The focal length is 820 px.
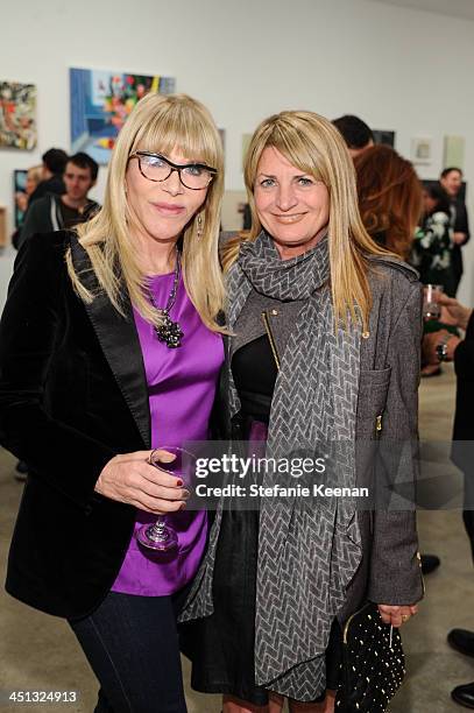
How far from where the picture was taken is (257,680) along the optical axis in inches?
77.5

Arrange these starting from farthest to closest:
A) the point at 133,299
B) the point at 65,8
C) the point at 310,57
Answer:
the point at 310,57 > the point at 65,8 > the point at 133,299

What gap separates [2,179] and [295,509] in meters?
6.07

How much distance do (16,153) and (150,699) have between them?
633 cm

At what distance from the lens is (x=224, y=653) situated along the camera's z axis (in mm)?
2037

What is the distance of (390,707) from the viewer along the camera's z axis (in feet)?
9.77

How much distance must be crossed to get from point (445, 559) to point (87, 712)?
7.02 ft

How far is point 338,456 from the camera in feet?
6.13

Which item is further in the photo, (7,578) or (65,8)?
(65,8)

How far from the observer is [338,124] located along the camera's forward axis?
4.26 m

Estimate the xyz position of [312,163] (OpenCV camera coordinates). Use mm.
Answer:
(171, -436, 1864)

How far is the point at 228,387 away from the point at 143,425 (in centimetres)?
29

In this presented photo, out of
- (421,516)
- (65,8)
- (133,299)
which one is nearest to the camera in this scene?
(133,299)

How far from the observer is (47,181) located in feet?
19.4

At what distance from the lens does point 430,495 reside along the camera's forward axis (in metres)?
5.19

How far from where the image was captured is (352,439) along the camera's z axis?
1854 mm

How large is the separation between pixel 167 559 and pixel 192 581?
210 millimetres

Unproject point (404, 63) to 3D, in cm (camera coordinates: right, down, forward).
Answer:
(193, -337, 950)

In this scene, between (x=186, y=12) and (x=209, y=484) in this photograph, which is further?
(x=186, y=12)

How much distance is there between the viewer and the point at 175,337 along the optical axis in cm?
178

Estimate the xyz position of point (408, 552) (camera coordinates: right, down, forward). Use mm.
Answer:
(401, 460, 1933)

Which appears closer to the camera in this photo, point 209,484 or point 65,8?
point 209,484

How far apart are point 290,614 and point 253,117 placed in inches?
286
